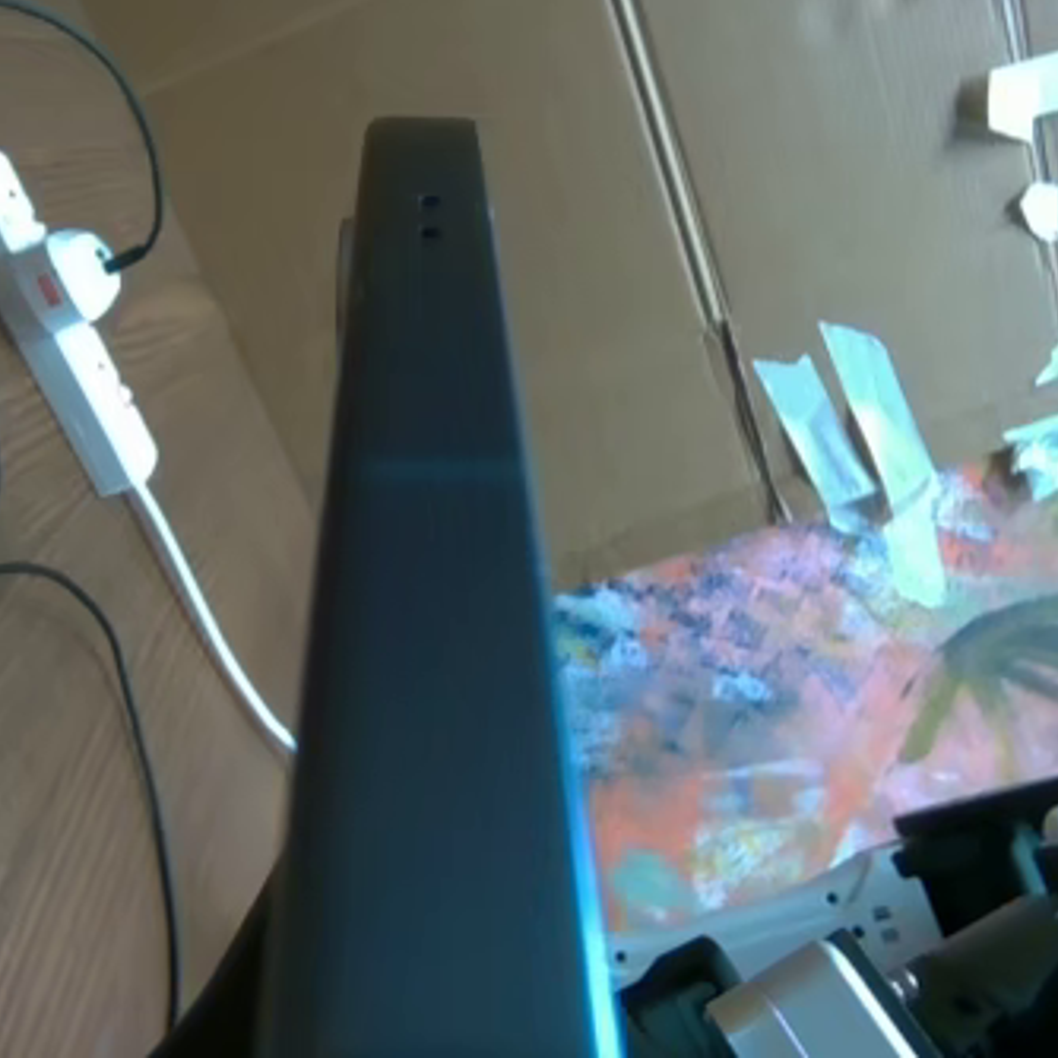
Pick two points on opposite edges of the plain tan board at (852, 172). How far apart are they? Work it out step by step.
Real size ≈ 25.6 cm
Endpoints: (704, 213), (985, 137)
Size in pixels = √((985 - 704)² + (213 - 137)²) = 291 px
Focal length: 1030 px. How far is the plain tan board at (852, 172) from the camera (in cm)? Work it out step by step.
Depth = focal length · real size / size in pixels = 1030 · 25.6 / 291 = 90.6 cm
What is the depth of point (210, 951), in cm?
56.1
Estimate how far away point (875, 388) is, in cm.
100.1
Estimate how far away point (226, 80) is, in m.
0.92
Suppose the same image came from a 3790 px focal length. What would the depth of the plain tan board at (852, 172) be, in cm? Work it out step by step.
Depth = focal length · real size / size in pixels = 3790 · 25.6 / 291 = 333.4 cm
